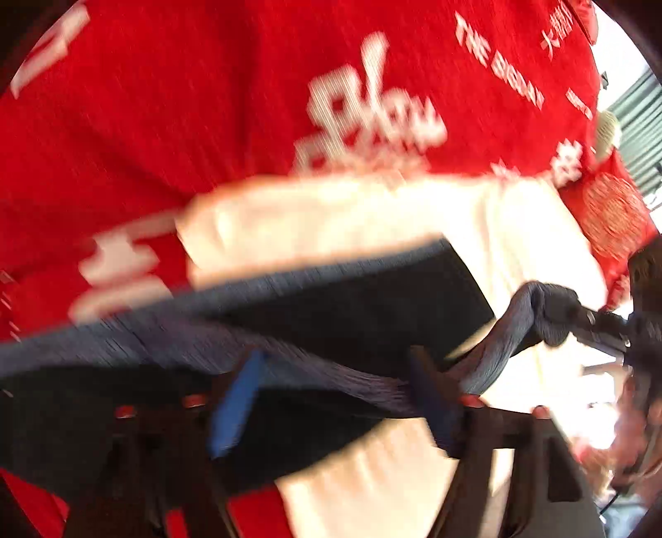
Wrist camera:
[request] Tell me how far into the scene the waistband near (166,344) sits, measured from the camera. (in centimetres)
[reply] 18
[request] In this picture, how far from the camera is the red blanket near (207,104)? (in centimetres)
[reply] 15
[request] What's the depth to pixel (401,258)? (in centimetres)
[reply] 29
[request] how about pixel (311,65), is it farther than 9.9 centimetres from the camera
Write 1 for yes and 0 for no.
[reply] 1
[request] Compute the depth difference, pixel (480,231) minus pixel (379,81). (in centimetres)
[reply] 19
[request] What's the depth to pixel (243,73)? (in centimetres)
[reply] 14
[request] Depth estimate for pixel (186,314), please. (in centimetres)
[reply] 20
